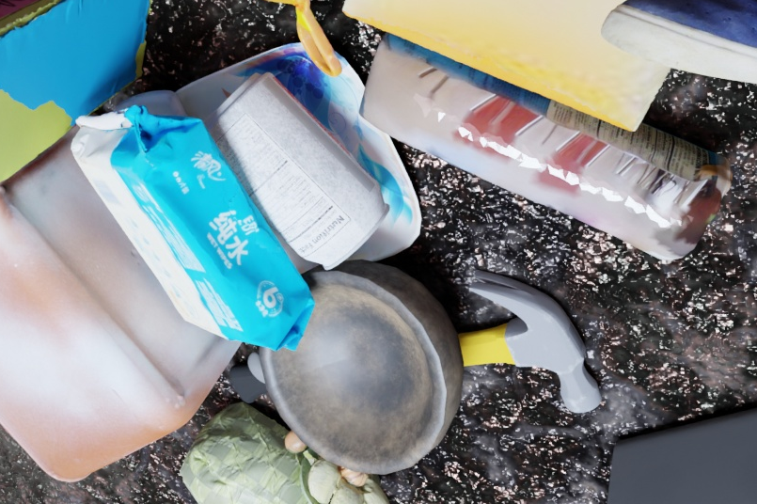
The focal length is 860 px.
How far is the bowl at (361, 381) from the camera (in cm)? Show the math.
Edges: (364, 261), (364, 473)
Actual size across the view: about 16.4 cm
Size in pixels = 473 - 261 = 212 px
Depth = focal length * actual size / size in pixels = 860 * 16.4 / 212 = 66.5 cm
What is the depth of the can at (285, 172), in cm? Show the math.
Edges: (224, 101), (363, 244)
Actual size across the view: about 14.4 cm
Size in pixels = sqrt((363 - 224)^2 + (244 - 101)^2) = 199 px
Depth = focal length * actual size / size in pixels = 860 * 14.4 / 199 = 62.2 cm
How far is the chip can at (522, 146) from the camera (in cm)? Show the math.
Edges: (371, 61), (713, 217)
Actual size across the view: about 24.4 cm
Size in pixels = sqrt((713 - 371)^2 + (217 - 61)^2) = 376 px
Depth = focal length * actual size / size in pixels = 860 * 24.4 / 376 = 55.8 cm
